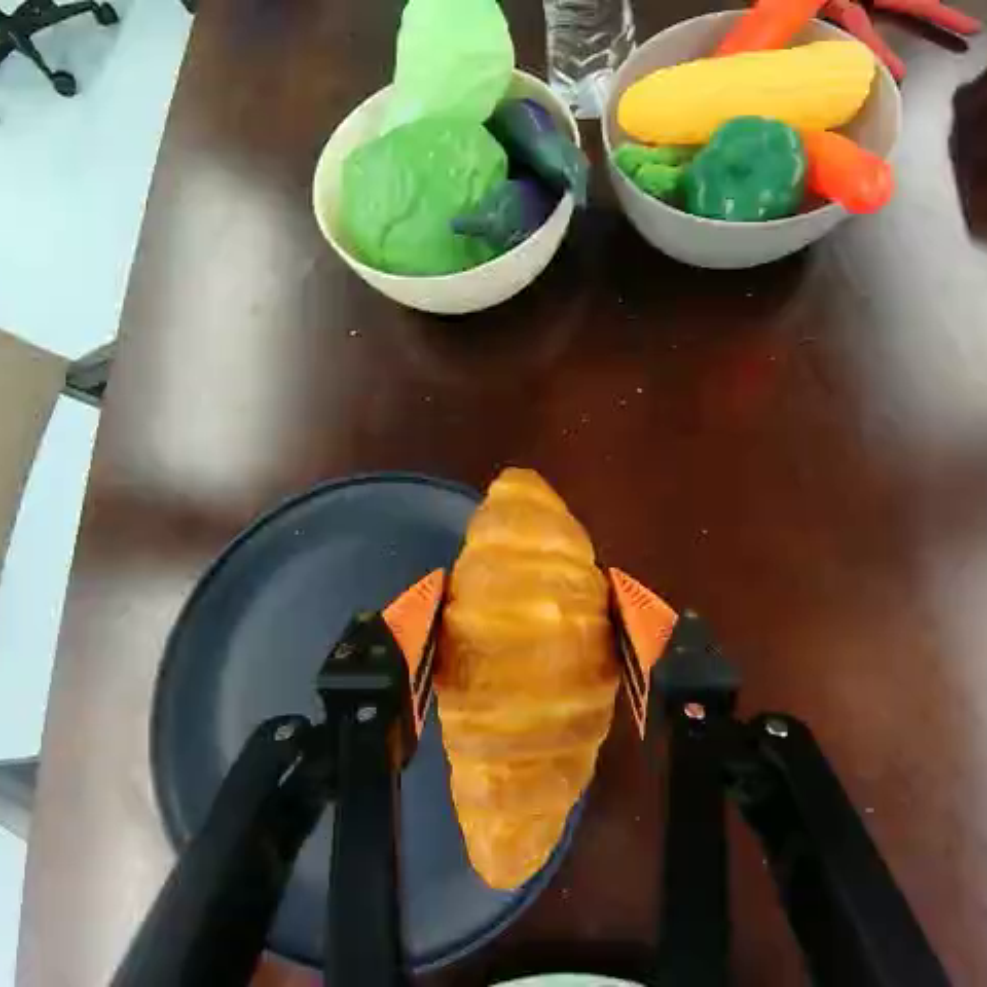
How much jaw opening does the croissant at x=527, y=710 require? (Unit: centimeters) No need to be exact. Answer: 6 cm
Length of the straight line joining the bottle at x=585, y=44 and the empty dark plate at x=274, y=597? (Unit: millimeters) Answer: 456 mm
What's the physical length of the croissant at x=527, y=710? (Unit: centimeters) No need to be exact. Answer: 14 cm
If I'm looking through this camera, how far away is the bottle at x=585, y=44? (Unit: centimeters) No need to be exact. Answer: 36 cm
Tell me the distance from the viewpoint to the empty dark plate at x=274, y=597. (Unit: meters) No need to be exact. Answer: 0.30 m
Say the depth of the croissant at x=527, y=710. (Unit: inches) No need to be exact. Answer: 6 in
